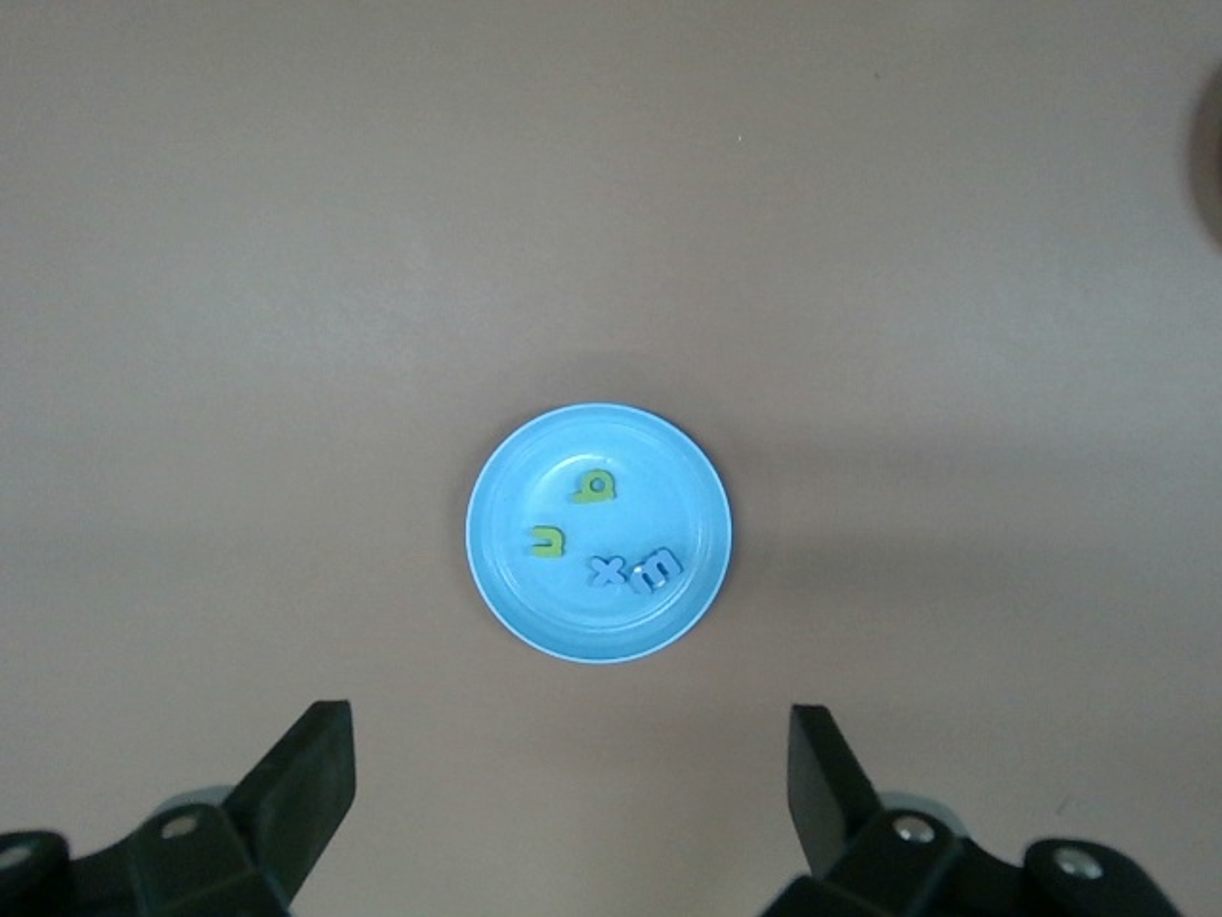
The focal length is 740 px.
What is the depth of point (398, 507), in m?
0.58
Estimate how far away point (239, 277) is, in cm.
56.0
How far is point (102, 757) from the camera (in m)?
0.61
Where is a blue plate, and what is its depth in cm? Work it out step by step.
Location: (600, 507)
Endpoints: (466, 533), (730, 533)
Apparent size = 730 - 466 = 264 px
True size ≈ 19.9 cm
Depth = focal length × true size / apparent size = 740 × 19.9 / 264 = 55.8 cm
